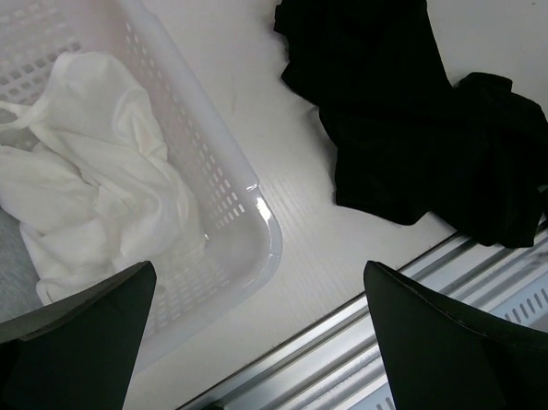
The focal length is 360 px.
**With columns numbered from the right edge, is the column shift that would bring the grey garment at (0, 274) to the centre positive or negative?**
negative

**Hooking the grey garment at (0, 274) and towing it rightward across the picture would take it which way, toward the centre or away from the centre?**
toward the centre

